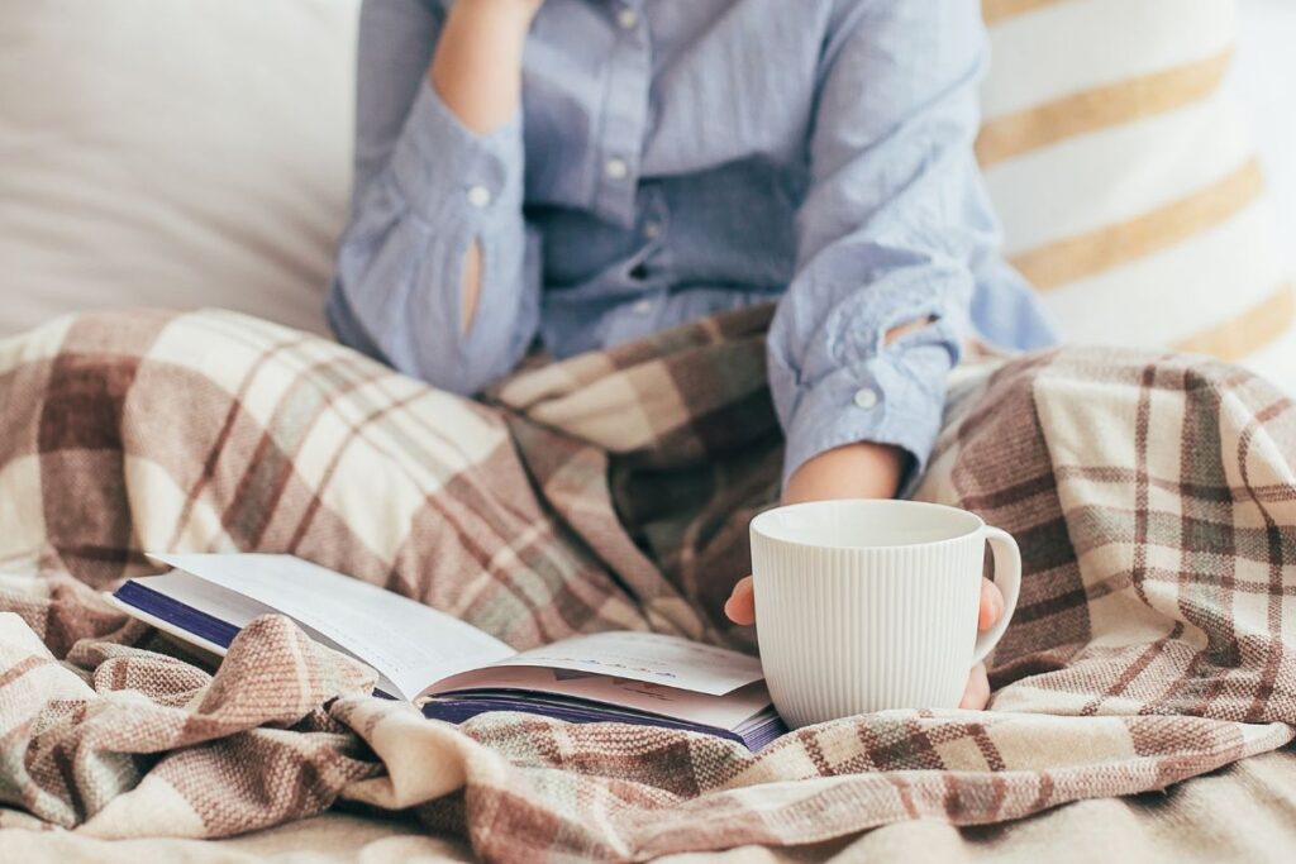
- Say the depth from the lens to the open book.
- Depth: 37.1 in.
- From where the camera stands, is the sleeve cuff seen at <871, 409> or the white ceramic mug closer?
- The white ceramic mug, it seems.
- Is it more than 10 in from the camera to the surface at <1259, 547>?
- Yes
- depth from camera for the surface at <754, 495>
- Somewhere near 44.8 in.
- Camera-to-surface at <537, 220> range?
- The surface at <537, 220> sits about 50.1 in away.
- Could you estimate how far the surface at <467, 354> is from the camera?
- 46.7 in from the camera.
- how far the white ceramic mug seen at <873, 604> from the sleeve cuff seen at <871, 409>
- 7.8 in
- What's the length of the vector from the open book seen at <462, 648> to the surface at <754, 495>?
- Somewhere around 9.9 in.
